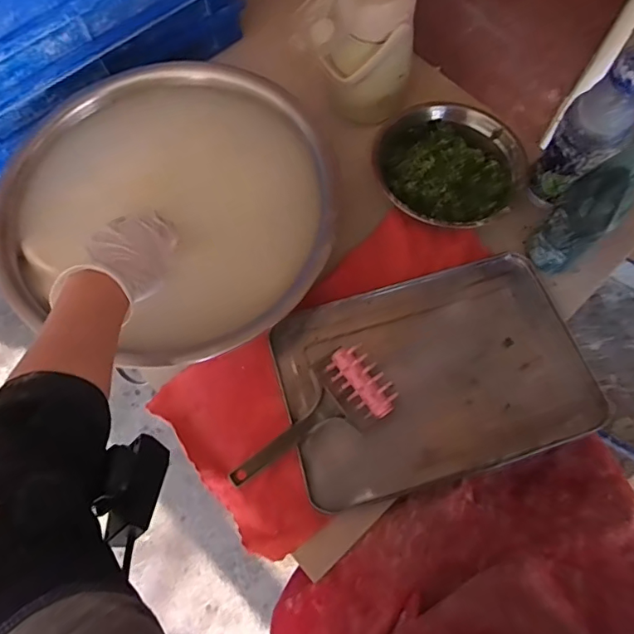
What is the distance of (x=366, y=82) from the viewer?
623 mm

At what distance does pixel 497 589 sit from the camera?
469 millimetres

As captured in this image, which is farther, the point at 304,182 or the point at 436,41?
the point at 436,41

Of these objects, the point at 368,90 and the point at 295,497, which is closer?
the point at 295,497

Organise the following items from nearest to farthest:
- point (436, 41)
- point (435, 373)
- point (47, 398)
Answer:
point (47, 398), point (435, 373), point (436, 41)

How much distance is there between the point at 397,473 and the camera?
527mm

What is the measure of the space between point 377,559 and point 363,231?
0.38 meters

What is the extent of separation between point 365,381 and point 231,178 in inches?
11.27

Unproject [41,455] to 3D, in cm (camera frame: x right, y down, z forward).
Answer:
(-15.9, 8.0, 28.0)

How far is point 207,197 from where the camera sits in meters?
0.58

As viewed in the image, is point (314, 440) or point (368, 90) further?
point (368, 90)

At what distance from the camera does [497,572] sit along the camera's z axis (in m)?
0.48

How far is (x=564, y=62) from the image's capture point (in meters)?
1.20

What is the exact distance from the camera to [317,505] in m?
0.53

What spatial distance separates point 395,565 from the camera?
490 mm

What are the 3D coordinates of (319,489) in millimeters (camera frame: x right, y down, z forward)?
(3, 189, 532)

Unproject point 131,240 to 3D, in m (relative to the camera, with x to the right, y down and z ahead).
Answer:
(-0.179, -0.074, 0.467)

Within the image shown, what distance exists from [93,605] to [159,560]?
44.13 inches

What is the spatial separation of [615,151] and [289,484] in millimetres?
509

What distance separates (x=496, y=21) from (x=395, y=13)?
88.4 centimetres

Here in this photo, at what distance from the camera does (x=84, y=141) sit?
1.716ft

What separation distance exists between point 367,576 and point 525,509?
211 mm

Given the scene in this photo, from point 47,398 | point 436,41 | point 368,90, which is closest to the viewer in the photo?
point 47,398
